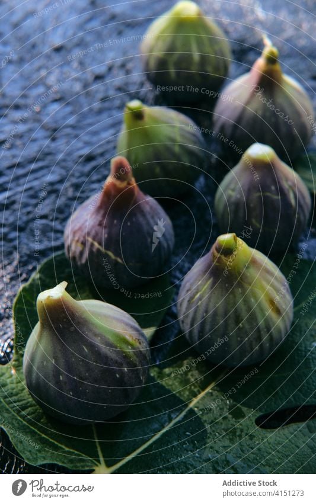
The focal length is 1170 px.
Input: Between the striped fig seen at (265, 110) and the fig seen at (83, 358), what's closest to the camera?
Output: Looks like the fig.
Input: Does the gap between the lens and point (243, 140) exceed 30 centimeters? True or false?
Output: true
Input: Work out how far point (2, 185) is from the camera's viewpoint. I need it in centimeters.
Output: Its depth is about 55 centimeters.
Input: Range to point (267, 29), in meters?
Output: Around 0.61 meters.
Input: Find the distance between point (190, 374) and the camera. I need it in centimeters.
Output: 46 centimeters from the camera.
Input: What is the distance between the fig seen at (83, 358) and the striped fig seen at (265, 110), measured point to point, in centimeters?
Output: 16 centimeters
